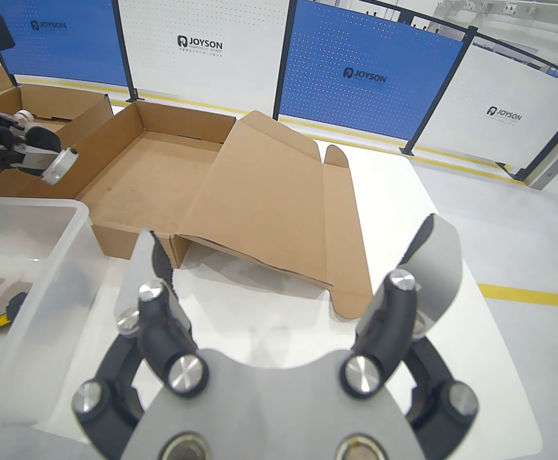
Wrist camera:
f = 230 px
Input: Depth-wise, point column 366, row 86 or the table at pixel column 260, row 306: which comes first?
Output: The nearer one is the table at pixel column 260, row 306.
Input: Depth-wise, point column 447, row 14 or point column 461, row 297: which comes first?
Output: The nearer one is point column 461, row 297.
Input: Depth-wise, point column 269, row 1 or point column 97, row 54: which comes first?
Output: The nearer one is point column 269, row 1.
Input: Could you estimate how far point column 492, row 71 is from the camera?
Output: Maybe 177 cm.
Input: Does the gap between the lens and point column 324, row 103 exceed 120 cm? Reply YES or NO.
Output: YES
Input: The table at pixel column 260, row 306 and point column 461, row 297: distance?
Output: Estimated: 30 cm.
